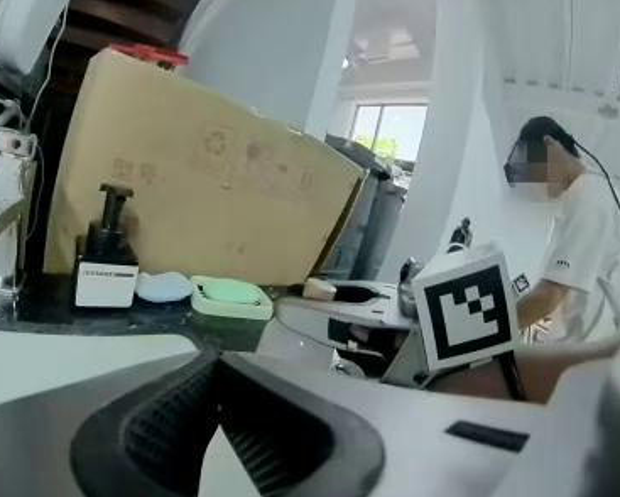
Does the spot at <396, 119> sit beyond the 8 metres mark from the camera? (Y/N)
N
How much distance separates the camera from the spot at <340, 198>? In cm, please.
54.4 centimetres
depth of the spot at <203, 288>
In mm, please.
344 millimetres
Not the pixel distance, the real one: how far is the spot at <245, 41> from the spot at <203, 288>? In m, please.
1.192 metres
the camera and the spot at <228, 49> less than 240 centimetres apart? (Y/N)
Y
